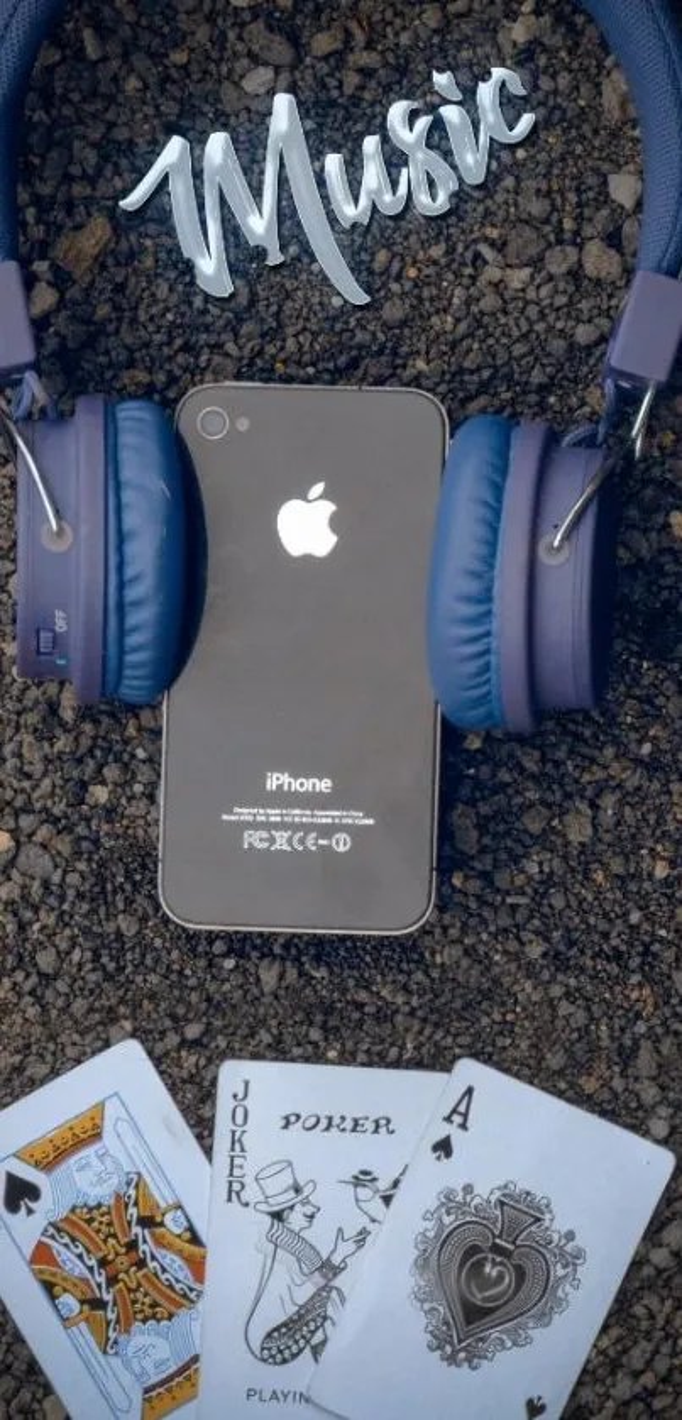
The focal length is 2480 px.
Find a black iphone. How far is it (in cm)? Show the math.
Position in the image: (307, 664)
Opposite edges: (291, 933), (322, 390)
Size in the image = sqrt((322 - 291)^2 + (933 - 390)^2) = 544 px
Actual size: about 11.9 cm
Distance from the camera = focal length * actual size / size in the image = 2480 * 11.9 / 544 = 54.2 cm
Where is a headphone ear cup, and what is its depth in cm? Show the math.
Position in the image: (467, 574)
Opposite edges: (461, 726), (481, 415)
Size in the image = sqrt((481 - 461)^2 + (726 - 415)^2) = 312 px
Actual size: about 6.2 cm
Distance from the camera = focal length * actual size / size in the image = 2480 * 6.2 / 312 = 49.3 cm
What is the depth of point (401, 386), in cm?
54.8
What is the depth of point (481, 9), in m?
0.551
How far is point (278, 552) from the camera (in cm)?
53.9
